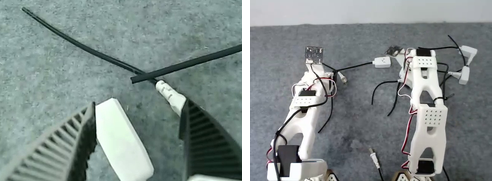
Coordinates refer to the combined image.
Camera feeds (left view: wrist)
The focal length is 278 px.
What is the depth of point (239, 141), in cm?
18.2
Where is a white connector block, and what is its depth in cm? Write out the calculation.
Pixel: (124, 146)
Edges: (107, 158), (140, 140)
Apparent span = √((140 - 107)² + (158 - 140)²) = 38 px
Actual span ≈ 2.1 cm
Depth = focal length · actual span / apparent span = 278 · 2.1 / 38 = 15.4 cm
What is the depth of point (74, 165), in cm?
8.9
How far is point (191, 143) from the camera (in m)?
0.10
